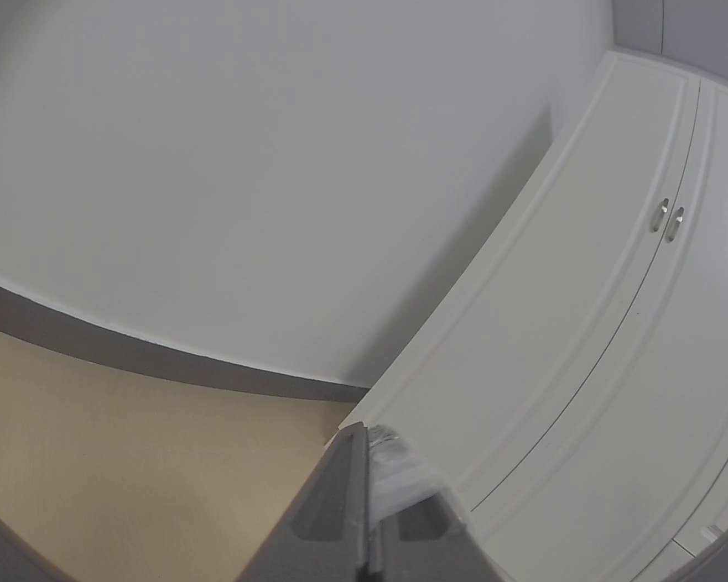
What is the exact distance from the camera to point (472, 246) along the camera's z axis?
1.137m

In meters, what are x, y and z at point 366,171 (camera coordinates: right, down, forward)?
(0.005, -0.279, 0.639)

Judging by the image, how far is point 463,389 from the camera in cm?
64.3

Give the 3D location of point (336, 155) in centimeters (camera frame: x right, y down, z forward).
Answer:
(-6.0, -28.7, 57.1)

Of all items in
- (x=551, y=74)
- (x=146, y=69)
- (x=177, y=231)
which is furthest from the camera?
(x=551, y=74)

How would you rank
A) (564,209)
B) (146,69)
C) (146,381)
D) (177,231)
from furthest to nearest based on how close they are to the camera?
(564,209) > (146,381) > (177,231) > (146,69)

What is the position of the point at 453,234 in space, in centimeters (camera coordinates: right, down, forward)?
(32.9, -20.8, 101.1)

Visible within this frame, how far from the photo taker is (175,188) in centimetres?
41.5

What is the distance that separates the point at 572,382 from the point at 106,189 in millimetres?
946

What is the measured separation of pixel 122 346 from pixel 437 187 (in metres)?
0.902

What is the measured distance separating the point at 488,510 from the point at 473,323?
442 millimetres

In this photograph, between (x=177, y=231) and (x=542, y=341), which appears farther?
(x=542, y=341)

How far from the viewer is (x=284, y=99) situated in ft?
1.459

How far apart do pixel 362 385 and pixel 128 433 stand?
902mm

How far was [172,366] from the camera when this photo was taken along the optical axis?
57.3cm

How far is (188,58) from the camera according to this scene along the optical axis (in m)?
0.316

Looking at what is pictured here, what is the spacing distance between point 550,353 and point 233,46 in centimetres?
85.4

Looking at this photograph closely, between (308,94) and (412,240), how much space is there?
1.738 ft

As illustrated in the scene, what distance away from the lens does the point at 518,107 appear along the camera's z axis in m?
0.863

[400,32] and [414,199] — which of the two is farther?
[414,199]

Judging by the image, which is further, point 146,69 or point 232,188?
point 232,188

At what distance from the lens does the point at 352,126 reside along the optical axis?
1.813 ft

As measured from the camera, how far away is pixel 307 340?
82.2 centimetres
